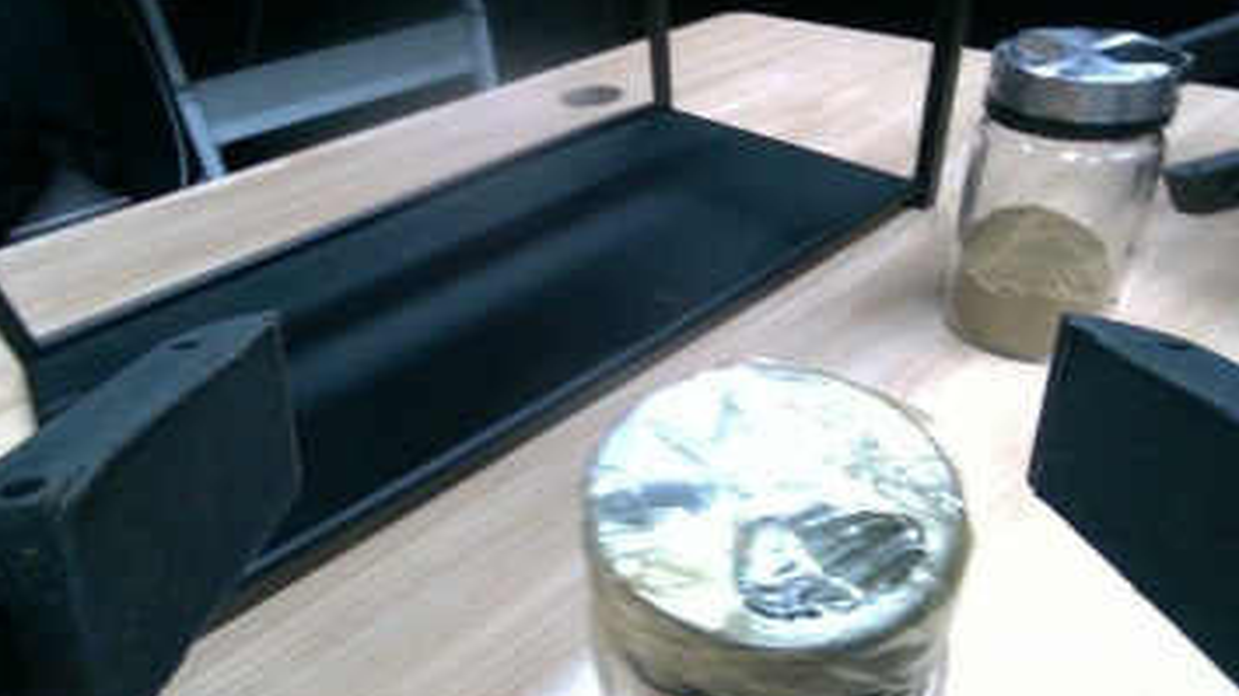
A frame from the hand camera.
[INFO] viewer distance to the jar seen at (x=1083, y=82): 7.5 inches
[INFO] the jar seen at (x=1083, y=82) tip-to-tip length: 3.7 inches
